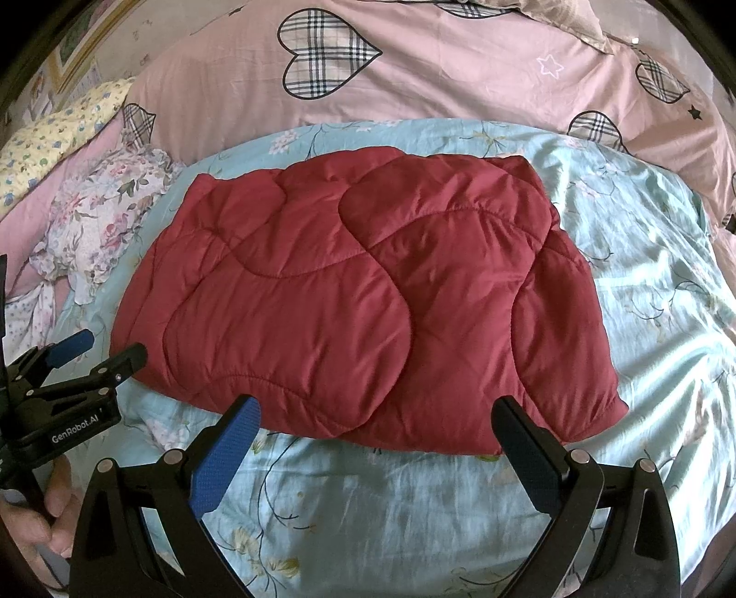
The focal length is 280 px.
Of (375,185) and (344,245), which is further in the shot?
(375,185)

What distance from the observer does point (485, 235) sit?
19.2cm

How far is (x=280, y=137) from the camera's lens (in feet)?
1.59

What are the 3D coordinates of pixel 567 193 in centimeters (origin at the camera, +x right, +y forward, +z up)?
(30.1, 33.1, 18.3)

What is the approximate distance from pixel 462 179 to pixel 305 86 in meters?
0.42

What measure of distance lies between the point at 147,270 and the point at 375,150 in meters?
0.29

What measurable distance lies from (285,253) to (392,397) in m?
0.14

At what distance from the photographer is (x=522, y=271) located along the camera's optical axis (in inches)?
7.00

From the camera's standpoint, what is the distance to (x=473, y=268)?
177 millimetres

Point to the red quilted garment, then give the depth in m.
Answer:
(364, 299), 0.177 m

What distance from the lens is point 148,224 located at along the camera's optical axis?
1.549ft

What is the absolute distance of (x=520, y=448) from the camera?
0.254 feet

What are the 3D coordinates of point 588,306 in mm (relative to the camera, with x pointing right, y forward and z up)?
(145, 149, 4)

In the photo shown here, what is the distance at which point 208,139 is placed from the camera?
49.5cm

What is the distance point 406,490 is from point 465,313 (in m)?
0.13

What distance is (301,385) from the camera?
0.16 meters

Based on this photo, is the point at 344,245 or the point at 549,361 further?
the point at 344,245
